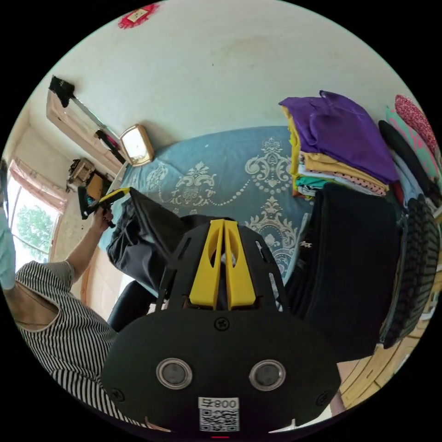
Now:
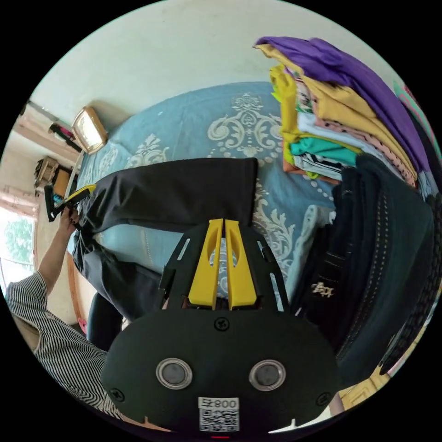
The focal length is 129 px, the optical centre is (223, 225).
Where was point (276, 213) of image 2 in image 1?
[286, 221]
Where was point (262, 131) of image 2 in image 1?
[280, 169]
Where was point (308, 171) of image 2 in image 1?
[306, 195]
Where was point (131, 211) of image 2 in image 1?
[185, 214]
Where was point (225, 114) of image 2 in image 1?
[257, 155]
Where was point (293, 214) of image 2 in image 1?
[297, 221]
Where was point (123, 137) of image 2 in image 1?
[172, 159]
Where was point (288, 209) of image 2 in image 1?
[294, 218]
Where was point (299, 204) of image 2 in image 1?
[301, 216]
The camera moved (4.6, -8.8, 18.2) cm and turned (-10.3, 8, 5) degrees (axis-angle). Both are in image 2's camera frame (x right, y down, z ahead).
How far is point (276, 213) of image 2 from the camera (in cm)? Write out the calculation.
Same point in image 1: (286, 221)
Lens distortion: too large to triangulate
Depth by eye ≈ 27.4 cm
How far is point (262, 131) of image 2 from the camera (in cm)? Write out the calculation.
Same point in image 1: (280, 169)
Lens distortion: too large to triangulate
Depth by eye ≈ 31.1 cm
